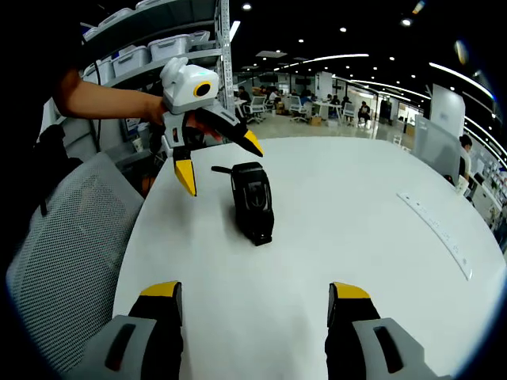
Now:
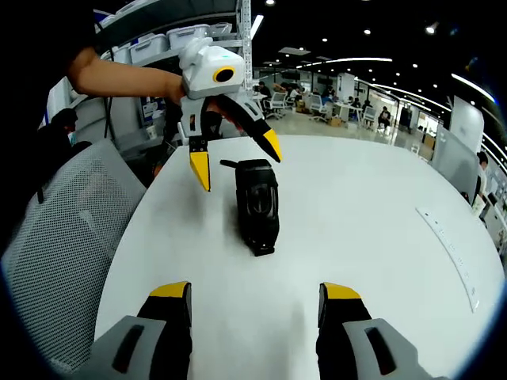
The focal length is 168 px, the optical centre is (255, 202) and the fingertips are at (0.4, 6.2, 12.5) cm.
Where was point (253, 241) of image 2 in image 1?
[253, 232]
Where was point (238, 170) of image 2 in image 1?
[233, 174]
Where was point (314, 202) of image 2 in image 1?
[303, 197]
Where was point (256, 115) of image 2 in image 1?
[233, 121]
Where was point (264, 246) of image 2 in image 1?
[263, 236]
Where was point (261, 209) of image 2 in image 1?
[258, 203]
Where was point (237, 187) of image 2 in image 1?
[234, 188]
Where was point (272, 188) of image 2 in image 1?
[265, 185]
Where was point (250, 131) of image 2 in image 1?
[232, 137]
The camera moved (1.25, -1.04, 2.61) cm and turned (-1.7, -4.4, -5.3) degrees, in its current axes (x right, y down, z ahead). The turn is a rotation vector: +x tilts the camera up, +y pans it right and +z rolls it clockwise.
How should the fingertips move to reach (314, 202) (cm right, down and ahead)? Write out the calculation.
In image 1: (303, 197)
Lens distortion: small
Without the rotation = (303, 197) rotated by (1.7, 4.4, 5.3) degrees = (318, 197)
Disparity in y = 197 − 202 = -5 px, too small to triangulate
Depth ≈ 26.9 cm
Right of the camera ≈ 9.9 cm
Down from the camera ≈ 0.0 cm
From the fingertips = (right, down, depth) − fingertips = (9.9, 0.0, 26.9) − (0.4, 6.2, 12.5) = (9.5, -6.2, 14.4) cm
Between the fingers? no
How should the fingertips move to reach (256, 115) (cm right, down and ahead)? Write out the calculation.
In image 1: (233, 121)
Lens distortion: small
Without the rotation = (233, 121) rotated by (1.7, 4.4, 5.3) degrees = (254, 114)
Disparity in x = 254 − 256 = -2 px, too small to triangulate
Depth ≈ 20.7 cm
Right of the camera ≈ 0.1 cm
Down from the camera ≈ -11.8 cm
From the fingertips = (right, down, depth) − fingertips = (0.1, -11.8, 20.7) − (0.4, 6.2, 12.5) = (-0.3, -18.0, 8.2) cm
Between the fingers? no
